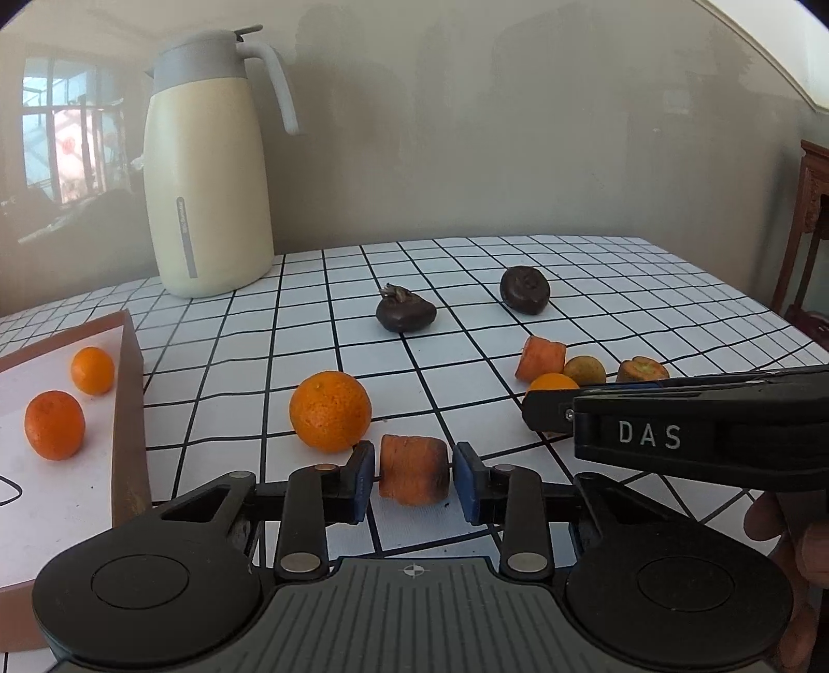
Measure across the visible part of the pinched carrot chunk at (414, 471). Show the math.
Real size ≈ 2.6 cm
Edges: (413, 506), (416, 435)
Size in pixels = √((416 - 413)² + (506 - 435)²) = 71 px
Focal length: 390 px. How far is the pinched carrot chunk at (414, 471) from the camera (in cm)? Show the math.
Depth = focal length · real size / size in pixels = 390 · 2.6 / 71 = 14.3 cm
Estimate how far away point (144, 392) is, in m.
0.22
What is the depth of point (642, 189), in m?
0.55
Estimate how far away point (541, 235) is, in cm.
53.2
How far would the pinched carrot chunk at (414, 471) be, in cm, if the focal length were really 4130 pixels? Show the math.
Depth = focal length · real size / size in pixels = 4130 · 2.6 / 71 = 151.2 cm
